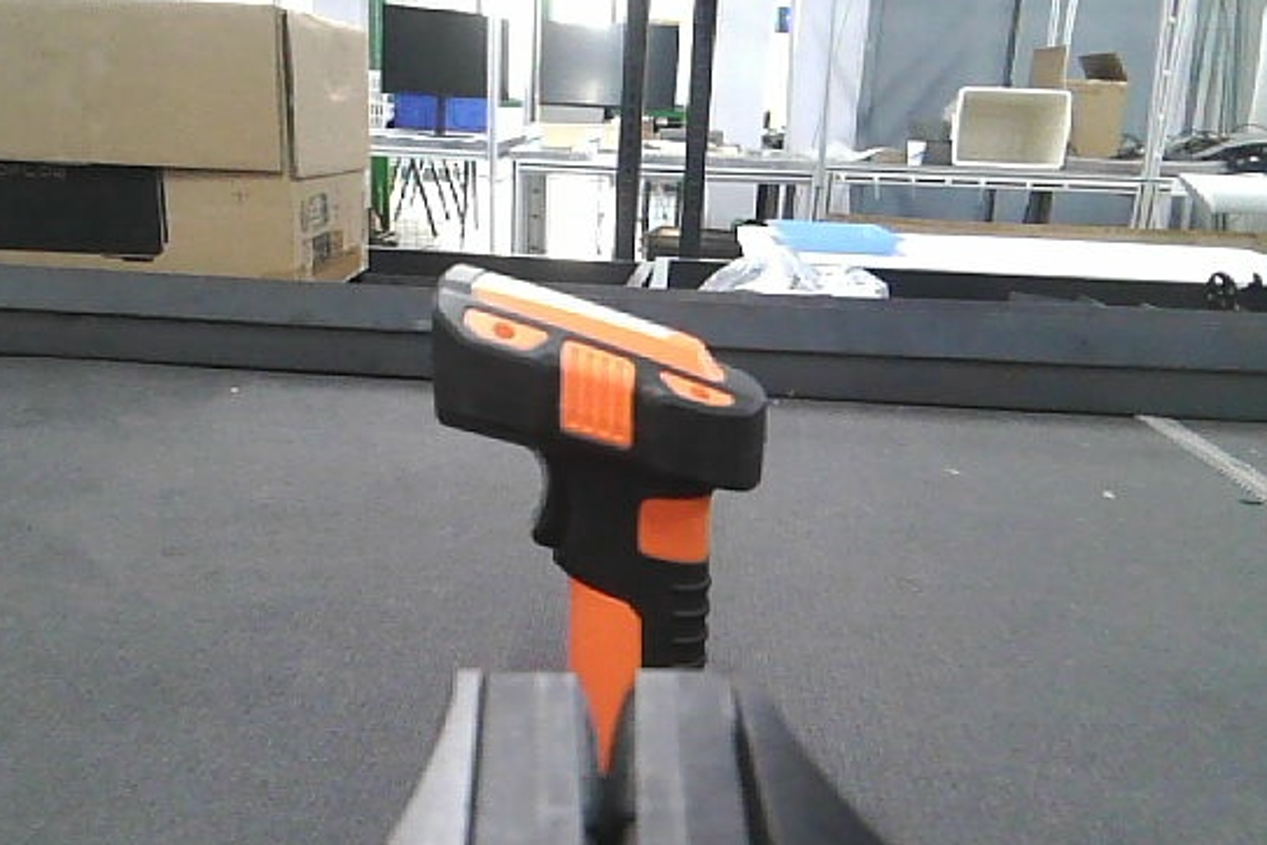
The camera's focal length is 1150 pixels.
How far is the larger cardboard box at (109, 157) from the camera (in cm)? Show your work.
Physical size ≈ 21.9 cm
Opposite edges: (104, 264), (117, 0)
Size in pixels = √((117 − 104)² + (264 − 0)²) = 264 px
Distance = focal length × physical size ÷ size in pixels = 1150 × 21.9 ÷ 264 = 95.4 cm
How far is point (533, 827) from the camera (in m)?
0.09
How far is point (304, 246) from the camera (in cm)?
103.8
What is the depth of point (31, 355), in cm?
100.4
